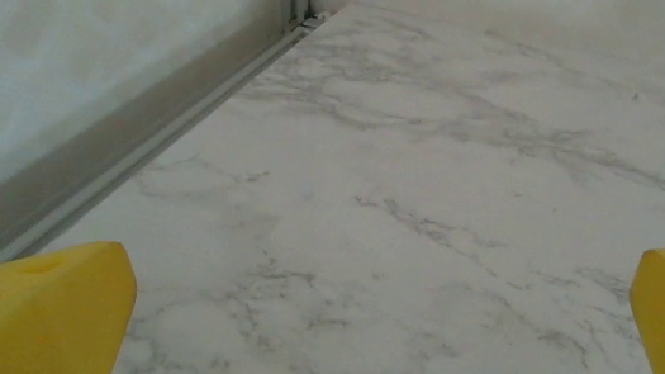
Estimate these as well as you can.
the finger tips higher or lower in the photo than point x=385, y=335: Higher.
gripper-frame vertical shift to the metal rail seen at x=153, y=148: Down: 0.13 metres.
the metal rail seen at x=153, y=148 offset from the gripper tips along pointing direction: 0.24 metres.
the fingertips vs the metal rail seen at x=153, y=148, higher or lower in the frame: Lower.
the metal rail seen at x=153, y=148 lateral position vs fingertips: Left: 0.17 metres.
